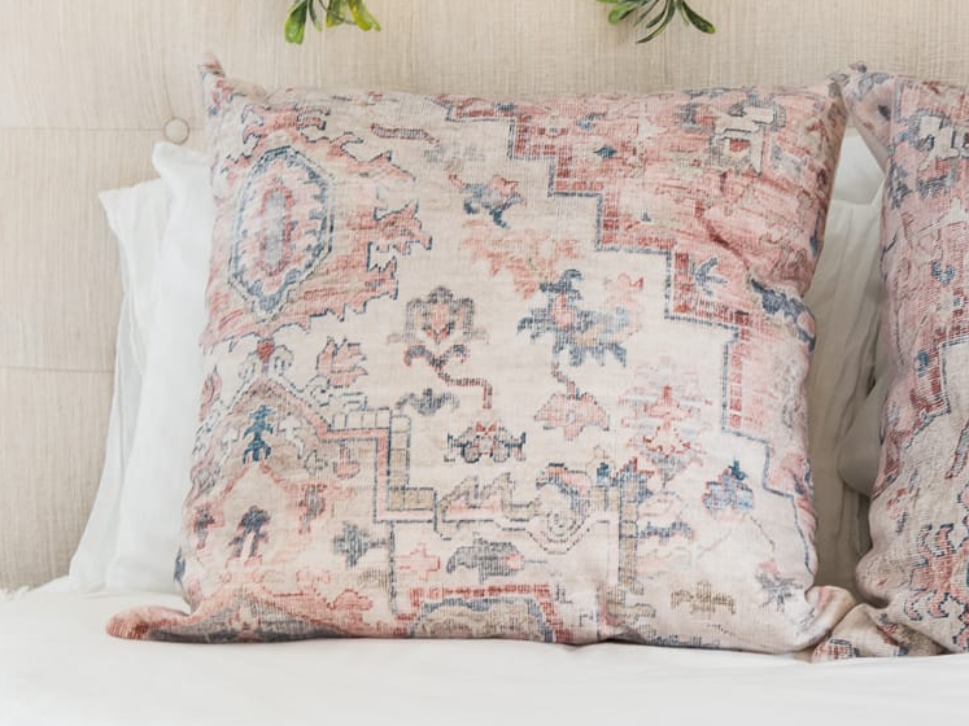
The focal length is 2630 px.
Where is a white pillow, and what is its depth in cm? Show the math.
Position in the image: (177, 367)
Opposite edges: (114, 388), (869, 339)
Span in the image = sqrt((869 - 114)**2 + (388 - 339)**2) = 757 px
Real span ~ 61.1 cm
Depth = focal length * real span / span in the image = 2630 * 61.1 / 757 = 212.3 cm
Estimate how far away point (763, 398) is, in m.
1.93
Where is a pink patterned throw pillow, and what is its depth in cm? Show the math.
Position in the image: (506, 372)
Opposite edges: (205, 420), (807, 323)
Span in the image = sqrt((807 - 205)**2 + (420 - 323)**2) = 610 px
Real span ~ 44.1 cm
Depth = focal length * real span / span in the image = 2630 * 44.1 / 610 = 190.1 cm
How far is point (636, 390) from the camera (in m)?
1.89
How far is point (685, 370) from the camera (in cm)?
190.2
